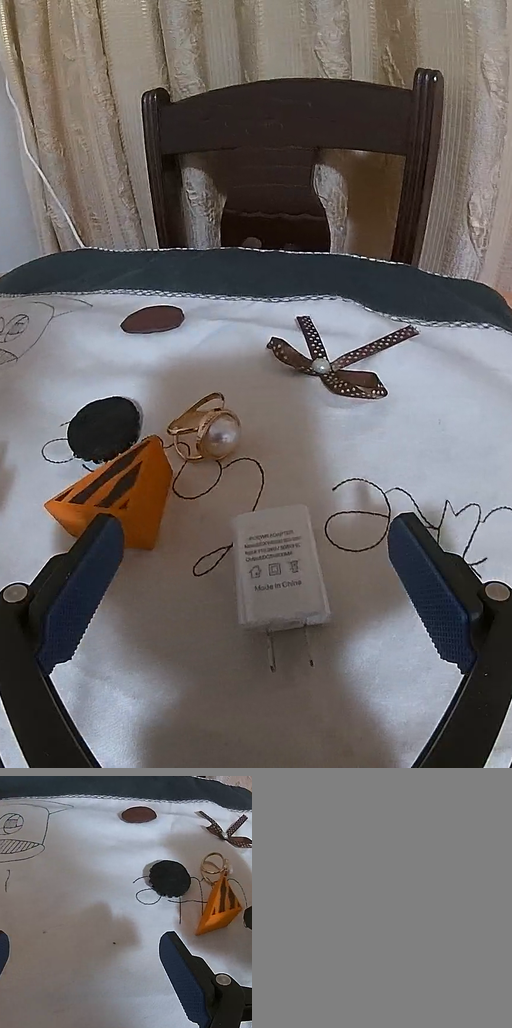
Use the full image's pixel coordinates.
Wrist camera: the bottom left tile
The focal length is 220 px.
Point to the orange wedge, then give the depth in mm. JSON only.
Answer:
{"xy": [219, 907], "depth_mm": 178}

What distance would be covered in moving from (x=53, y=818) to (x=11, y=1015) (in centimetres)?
22.4

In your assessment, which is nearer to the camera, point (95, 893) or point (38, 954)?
point (38, 954)

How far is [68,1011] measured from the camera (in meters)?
0.143

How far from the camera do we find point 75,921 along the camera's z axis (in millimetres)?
185

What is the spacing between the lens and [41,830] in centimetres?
23.9

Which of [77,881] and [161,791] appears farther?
[161,791]

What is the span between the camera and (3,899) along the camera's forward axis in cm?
18.4

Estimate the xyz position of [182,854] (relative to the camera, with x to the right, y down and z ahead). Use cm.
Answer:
(6.5, -5.2, 24.4)

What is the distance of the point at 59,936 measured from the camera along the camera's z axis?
0.573ft

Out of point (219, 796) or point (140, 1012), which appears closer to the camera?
point (140, 1012)

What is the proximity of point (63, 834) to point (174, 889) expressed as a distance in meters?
0.137

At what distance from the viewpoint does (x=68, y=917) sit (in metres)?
0.185

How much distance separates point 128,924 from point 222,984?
11.8cm

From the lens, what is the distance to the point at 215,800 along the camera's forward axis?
0.320 metres

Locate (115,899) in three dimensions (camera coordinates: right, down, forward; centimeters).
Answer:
(-0.9, -0.2, 20.2)

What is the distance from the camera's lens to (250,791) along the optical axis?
1.229 ft

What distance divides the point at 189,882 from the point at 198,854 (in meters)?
0.052
